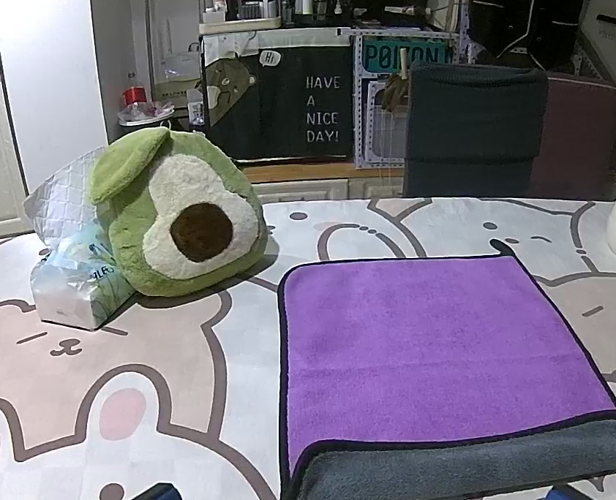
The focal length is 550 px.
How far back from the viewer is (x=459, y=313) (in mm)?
537

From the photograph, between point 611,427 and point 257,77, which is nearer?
point 611,427

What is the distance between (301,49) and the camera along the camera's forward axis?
2140 mm

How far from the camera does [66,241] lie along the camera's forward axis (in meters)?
0.542

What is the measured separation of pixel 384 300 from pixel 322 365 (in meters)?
0.121

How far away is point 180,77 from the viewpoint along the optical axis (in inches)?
98.45

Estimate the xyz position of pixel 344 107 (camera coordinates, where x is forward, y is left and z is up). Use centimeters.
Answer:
(226.0, -14.2, 61.0)

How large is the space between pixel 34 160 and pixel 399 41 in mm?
1607

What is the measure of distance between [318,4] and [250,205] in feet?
5.745

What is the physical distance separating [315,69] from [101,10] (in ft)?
3.079

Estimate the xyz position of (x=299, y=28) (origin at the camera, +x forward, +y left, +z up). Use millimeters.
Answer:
(2110, 50, 915)

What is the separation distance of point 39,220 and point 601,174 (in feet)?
7.366

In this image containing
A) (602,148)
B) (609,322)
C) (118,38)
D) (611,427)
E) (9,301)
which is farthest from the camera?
(118,38)

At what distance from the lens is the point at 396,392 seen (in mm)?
440

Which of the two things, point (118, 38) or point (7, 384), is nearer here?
point (7, 384)

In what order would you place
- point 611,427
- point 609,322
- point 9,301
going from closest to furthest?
point 611,427 → point 609,322 → point 9,301

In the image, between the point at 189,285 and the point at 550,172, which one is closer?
the point at 189,285

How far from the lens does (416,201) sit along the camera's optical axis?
79.1 cm

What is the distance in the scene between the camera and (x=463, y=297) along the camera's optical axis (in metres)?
0.565

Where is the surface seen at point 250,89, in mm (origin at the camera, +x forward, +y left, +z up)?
(2229, 247, 681)

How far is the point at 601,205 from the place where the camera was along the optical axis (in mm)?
798

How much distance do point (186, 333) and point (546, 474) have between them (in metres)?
0.360

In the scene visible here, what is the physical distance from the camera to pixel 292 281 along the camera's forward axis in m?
0.603
